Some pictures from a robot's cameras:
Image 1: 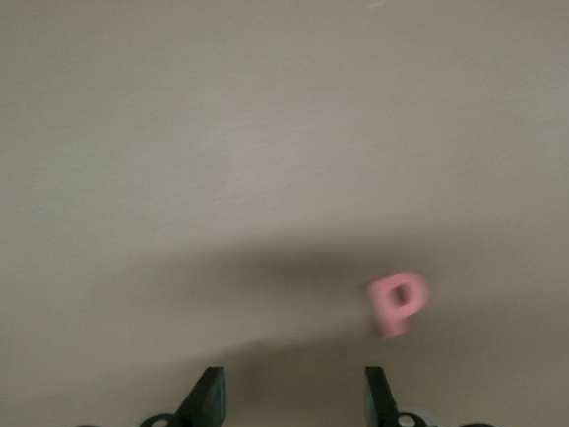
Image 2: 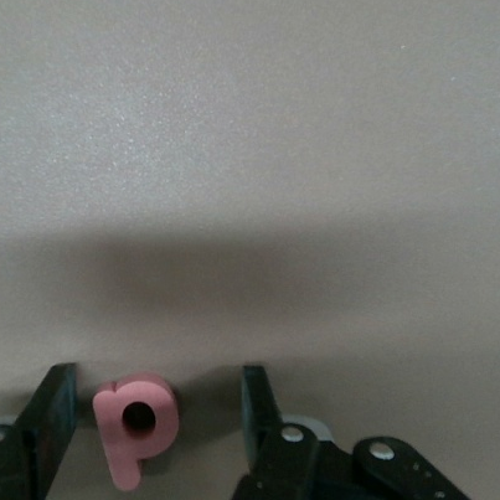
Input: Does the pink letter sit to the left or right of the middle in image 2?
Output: left
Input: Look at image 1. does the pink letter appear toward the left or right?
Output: right
